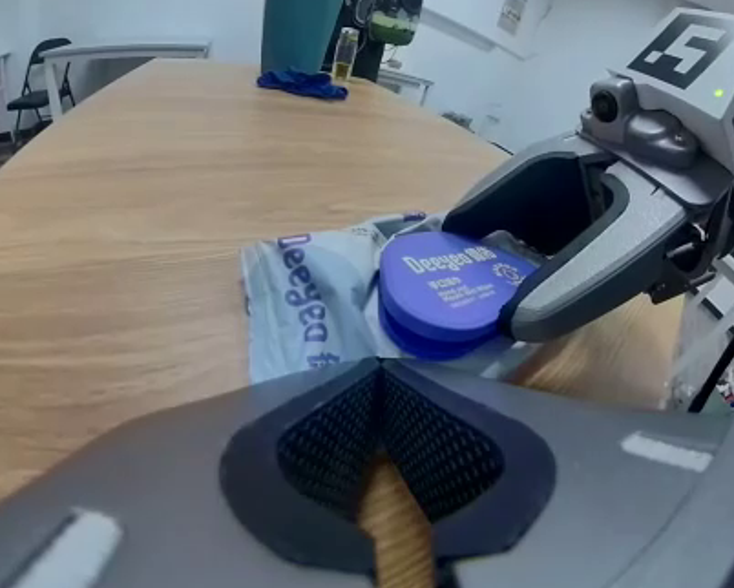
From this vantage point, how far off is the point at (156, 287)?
125 millimeters

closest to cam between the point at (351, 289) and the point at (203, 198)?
The point at (351, 289)

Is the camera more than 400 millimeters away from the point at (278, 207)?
No

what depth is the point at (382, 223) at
158 millimeters

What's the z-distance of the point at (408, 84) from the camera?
2304 millimeters

